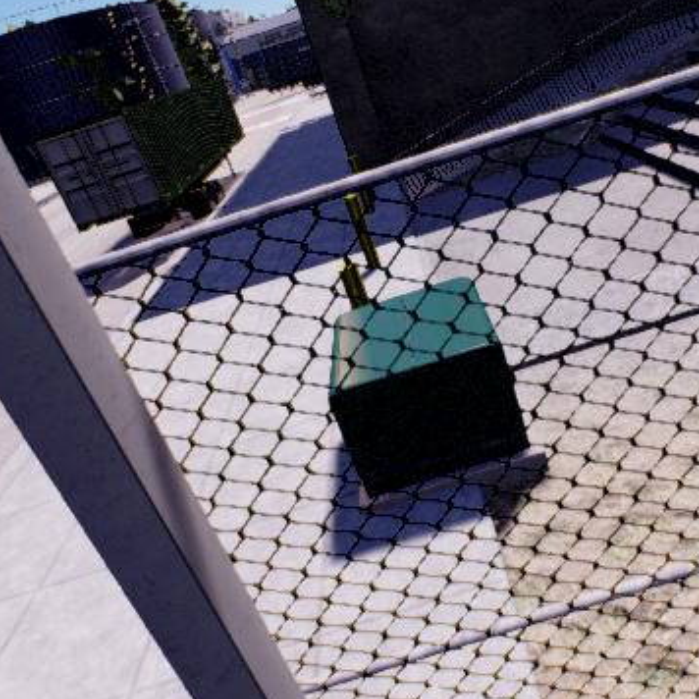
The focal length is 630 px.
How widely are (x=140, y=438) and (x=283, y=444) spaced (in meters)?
4.82

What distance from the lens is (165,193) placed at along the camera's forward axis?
15990mm

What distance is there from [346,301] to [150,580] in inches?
292

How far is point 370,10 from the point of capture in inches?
544

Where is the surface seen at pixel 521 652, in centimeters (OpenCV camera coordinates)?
(98, 165, 364)

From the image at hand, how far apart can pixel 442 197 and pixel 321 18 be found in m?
5.31

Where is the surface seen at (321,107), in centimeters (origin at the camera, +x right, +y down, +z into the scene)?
(-169, -1526, 3808)

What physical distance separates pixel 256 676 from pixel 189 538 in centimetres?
45

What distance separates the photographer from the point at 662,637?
11.6 ft

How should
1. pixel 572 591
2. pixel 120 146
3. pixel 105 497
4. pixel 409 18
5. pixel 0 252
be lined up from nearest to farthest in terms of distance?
1. pixel 0 252
2. pixel 105 497
3. pixel 572 591
4. pixel 409 18
5. pixel 120 146

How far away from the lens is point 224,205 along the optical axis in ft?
60.4

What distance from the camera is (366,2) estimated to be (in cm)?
1375

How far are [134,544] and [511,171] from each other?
11828 mm

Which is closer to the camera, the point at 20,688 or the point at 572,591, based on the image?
the point at 572,591

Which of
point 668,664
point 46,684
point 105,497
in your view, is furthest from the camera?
point 46,684

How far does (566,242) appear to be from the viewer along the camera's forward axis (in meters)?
8.20

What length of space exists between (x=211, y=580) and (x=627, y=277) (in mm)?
6331

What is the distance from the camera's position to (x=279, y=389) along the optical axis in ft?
24.1

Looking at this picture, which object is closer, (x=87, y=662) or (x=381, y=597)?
(x=381, y=597)

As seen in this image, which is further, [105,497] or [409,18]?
[409,18]

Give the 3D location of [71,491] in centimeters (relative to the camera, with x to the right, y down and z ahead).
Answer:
(-60, 30, 153)

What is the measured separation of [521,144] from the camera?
1183 cm

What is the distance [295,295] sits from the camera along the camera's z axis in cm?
985
